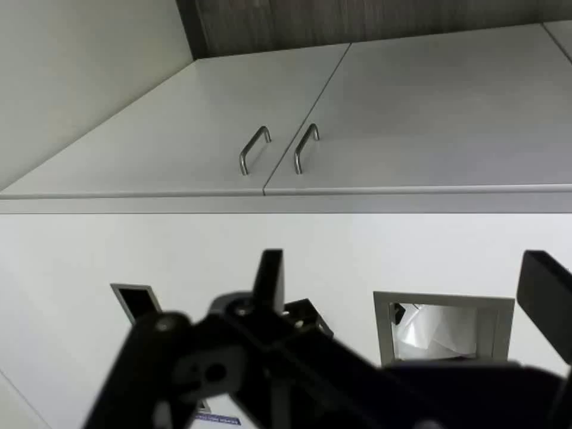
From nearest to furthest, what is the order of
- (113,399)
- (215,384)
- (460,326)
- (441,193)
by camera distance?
1. (113,399)
2. (215,384)
3. (441,193)
4. (460,326)

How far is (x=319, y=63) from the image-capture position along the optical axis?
1009 mm

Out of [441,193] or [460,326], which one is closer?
[441,193]

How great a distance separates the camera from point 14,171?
0.757m

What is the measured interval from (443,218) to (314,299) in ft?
0.710

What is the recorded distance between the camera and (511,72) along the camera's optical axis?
748 mm

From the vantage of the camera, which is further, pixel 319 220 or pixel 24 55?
pixel 24 55

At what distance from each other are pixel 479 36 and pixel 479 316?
69.4 cm

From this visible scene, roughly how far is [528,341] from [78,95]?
87.5 cm

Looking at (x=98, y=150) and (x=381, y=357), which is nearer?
(x=381, y=357)

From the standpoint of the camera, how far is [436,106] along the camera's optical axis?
0.689m

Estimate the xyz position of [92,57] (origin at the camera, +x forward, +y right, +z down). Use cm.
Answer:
(90.7, -38.5, -31.4)

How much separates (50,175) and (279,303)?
726mm

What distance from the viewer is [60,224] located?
648 millimetres

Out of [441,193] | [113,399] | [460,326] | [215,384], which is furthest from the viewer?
[460,326]

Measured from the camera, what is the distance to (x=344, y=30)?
1156 millimetres

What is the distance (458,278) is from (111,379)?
48.7cm

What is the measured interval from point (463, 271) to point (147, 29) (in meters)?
0.927

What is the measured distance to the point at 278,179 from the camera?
591 mm

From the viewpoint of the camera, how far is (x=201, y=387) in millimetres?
115

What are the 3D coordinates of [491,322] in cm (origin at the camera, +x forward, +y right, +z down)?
(54.3, 26.4, 13.9)

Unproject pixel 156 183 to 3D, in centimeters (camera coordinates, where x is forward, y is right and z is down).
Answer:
(64.7, -18.6, -4.5)

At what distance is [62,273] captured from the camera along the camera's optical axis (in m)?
0.718
